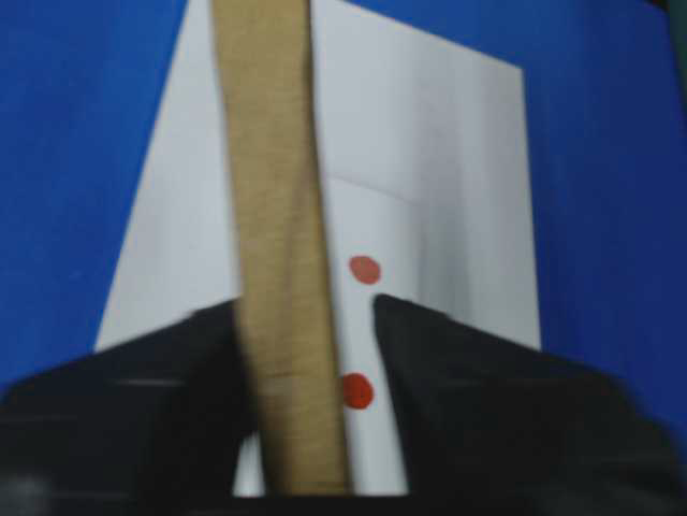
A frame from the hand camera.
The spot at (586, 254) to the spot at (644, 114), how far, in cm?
14.9 centimetres
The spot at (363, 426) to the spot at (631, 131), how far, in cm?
31.5 centimetres
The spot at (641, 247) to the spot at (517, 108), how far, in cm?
12.0 centimetres
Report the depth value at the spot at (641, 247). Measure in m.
0.442 metres
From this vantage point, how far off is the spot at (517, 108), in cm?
46.0 centimetres
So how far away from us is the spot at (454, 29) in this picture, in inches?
18.7 inches
